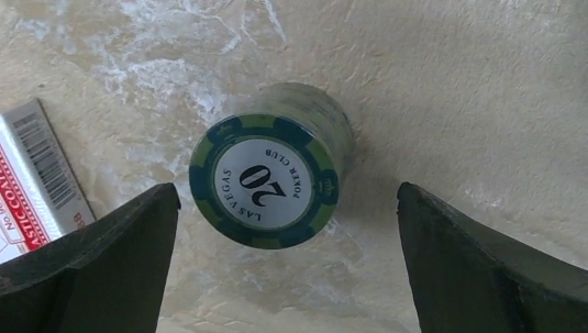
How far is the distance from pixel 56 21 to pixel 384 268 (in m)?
0.137

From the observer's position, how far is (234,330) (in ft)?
0.631

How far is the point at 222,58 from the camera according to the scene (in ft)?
0.483

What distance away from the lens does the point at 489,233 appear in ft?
0.341

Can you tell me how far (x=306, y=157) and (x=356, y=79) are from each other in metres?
0.038

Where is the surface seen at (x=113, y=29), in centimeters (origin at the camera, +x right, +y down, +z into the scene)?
(-5.7, -4.4, 14.8)

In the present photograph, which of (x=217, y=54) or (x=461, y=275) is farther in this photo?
(x=217, y=54)

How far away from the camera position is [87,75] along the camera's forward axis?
15.6 cm

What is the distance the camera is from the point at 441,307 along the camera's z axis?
112 millimetres

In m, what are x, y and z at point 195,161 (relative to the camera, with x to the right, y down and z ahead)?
(-0.026, -0.002, 0.125)

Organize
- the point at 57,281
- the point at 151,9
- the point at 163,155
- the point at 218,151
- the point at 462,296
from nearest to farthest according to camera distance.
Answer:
1. the point at 57,281
2. the point at 462,296
3. the point at 218,151
4. the point at 151,9
5. the point at 163,155

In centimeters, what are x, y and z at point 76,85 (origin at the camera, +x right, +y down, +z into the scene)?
(-7.3, -2.7, 15.8)

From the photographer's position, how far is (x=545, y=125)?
141mm

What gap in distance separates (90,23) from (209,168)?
2.63 inches

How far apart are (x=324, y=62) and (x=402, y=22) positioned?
25mm

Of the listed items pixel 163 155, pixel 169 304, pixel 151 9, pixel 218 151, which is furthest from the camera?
pixel 169 304

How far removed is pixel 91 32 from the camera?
15.0 centimetres

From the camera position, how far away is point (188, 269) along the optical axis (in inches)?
7.22

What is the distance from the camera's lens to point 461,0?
0.427ft

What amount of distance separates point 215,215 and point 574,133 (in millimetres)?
107

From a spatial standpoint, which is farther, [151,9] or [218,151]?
[151,9]

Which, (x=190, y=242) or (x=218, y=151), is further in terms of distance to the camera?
(x=190, y=242)

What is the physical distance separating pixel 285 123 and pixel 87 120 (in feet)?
0.273
